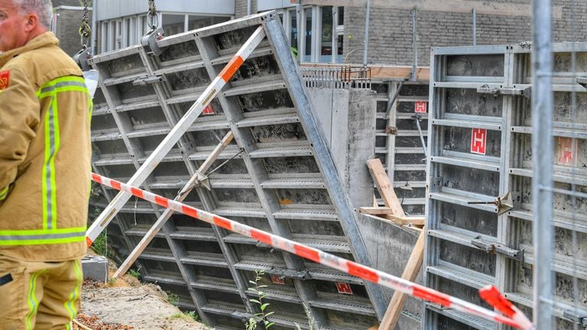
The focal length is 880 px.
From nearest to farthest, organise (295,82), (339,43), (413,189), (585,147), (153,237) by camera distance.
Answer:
(585,147), (295,82), (153,237), (413,189), (339,43)

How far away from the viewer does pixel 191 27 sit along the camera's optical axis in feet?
90.2

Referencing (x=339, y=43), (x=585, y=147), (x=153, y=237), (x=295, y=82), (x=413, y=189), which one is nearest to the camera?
(x=585, y=147)

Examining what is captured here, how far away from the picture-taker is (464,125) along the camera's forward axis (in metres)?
7.61

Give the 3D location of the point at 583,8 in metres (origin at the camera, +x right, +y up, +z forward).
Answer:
(7.17, 3.88, 21.77)

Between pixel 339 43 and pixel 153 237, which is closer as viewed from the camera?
pixel 153 237

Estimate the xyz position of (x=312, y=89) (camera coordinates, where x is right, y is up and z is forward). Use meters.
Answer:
(0.22, 0.86, 10.09)

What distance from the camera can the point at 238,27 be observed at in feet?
28.9

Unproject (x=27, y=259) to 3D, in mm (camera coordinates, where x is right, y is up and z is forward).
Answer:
(-1134, -402, 3746)

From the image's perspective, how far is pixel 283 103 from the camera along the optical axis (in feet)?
29.2

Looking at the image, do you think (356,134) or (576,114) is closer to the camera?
(576,114)

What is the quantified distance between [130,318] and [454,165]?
341 centimetres

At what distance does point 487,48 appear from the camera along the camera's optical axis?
7.29 metres

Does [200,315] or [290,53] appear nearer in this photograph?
[290,53]

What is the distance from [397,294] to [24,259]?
558 centimetres

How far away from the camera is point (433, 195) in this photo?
802 cm

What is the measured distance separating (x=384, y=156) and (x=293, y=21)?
26.0ft

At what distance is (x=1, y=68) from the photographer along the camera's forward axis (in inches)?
153

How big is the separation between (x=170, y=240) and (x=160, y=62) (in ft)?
7.27

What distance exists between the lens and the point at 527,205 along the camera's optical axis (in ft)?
22.5

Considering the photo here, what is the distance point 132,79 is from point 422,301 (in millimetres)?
4747

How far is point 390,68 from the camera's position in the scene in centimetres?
1552

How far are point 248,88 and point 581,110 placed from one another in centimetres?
381
